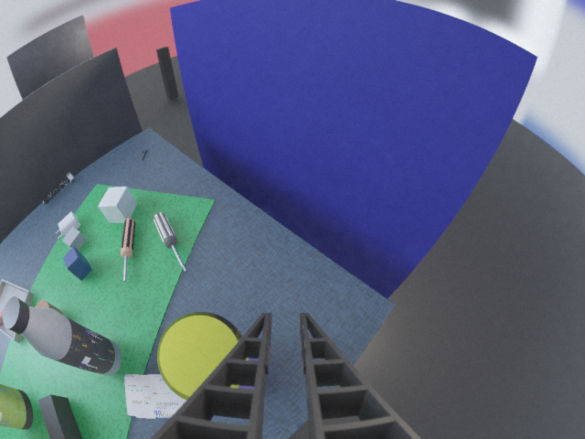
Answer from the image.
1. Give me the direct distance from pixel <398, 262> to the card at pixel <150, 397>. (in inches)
17.6in
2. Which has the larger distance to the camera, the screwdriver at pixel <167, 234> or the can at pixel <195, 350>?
The screwdriver
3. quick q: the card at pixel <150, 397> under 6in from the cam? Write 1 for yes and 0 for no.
0
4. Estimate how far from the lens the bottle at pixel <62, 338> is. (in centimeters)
13.6cm
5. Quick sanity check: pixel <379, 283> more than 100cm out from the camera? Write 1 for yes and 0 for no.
0
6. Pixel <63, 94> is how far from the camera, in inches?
15.7in
